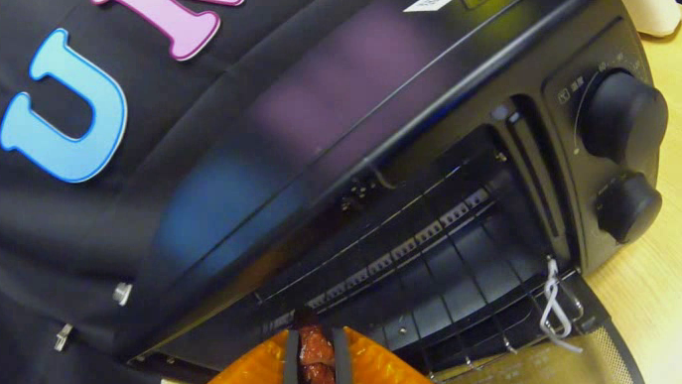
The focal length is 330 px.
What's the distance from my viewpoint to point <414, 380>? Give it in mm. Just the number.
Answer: 85
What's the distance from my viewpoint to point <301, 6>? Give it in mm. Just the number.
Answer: 479
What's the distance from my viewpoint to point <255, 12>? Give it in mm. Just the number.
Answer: 470
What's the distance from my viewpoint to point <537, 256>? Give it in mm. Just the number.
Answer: 184
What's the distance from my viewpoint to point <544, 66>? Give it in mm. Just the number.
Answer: 76
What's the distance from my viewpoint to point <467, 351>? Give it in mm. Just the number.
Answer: 183
